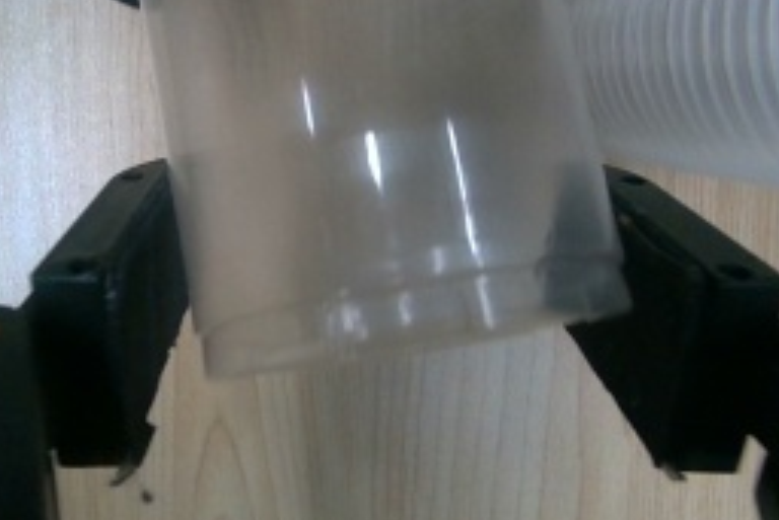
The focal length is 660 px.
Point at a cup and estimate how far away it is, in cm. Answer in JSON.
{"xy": [394, 214], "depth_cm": 6.7}
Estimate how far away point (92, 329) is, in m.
0.070
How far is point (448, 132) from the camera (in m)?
0.068
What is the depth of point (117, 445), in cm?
7.4
